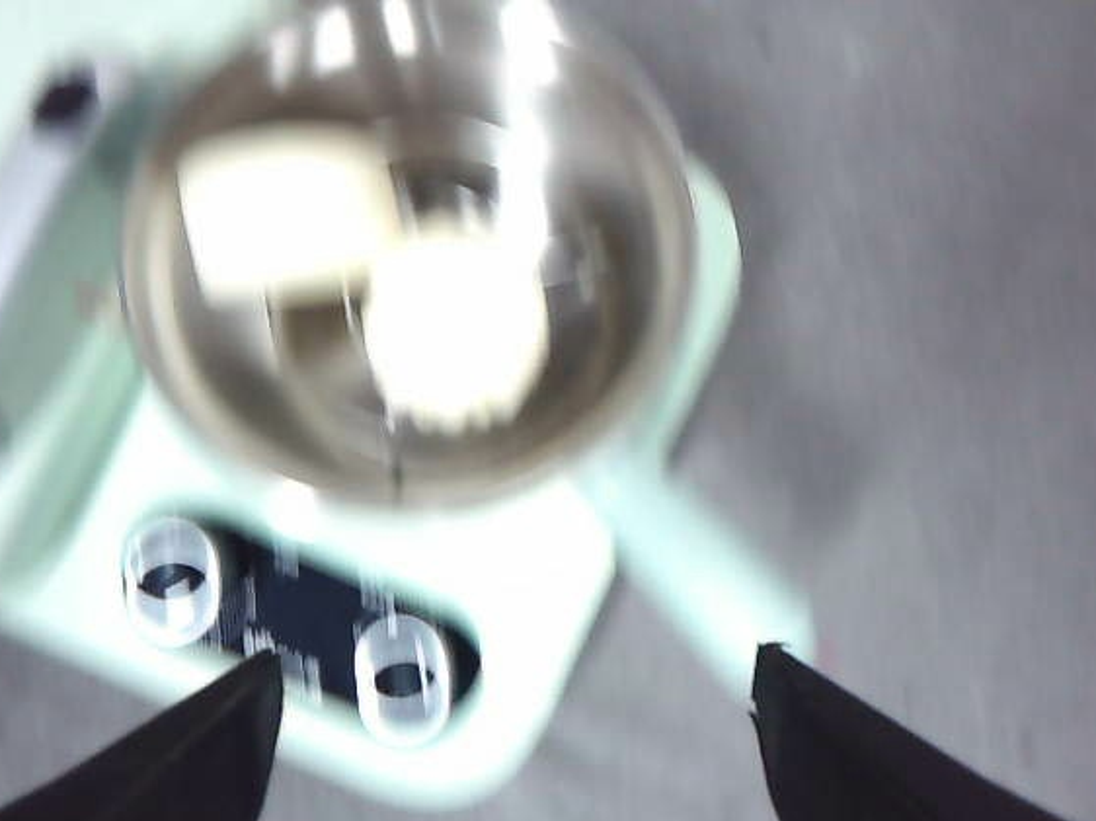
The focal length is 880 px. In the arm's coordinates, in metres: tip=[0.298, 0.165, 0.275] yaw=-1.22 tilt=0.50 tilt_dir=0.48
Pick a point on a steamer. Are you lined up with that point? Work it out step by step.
Steamer: at (660, 215)
Spot straight below the gripper: (549, 614)
Gap right in the image ≈ 0.030 m
Gap up in the image ≈ 0.111 m
Image right, in the arm's axes = (cos(yaw), sin(yaw)) = (cos(-1.22), sin(-1.22)) = (0.344, -0.939)
Image up, in the arm's axes = (-sin(yaw), cos(yaw)) = (0.939, 0.344)
Move = gap right × image right + gap up × image up = 0.030 × (0.344, -0.939) + 0.111 × (0.939, 0.344) = (0.115, 0.010) m
Goal = tip + move = (0.298, 0.165) + (0.115, 0.010) = (0.413, 0.175) m
Distance to move = √(0.115² + 0.010²) = 0.115 m
Lined up (within 0.02 m)? 0.115 ≥ 0.02, so no
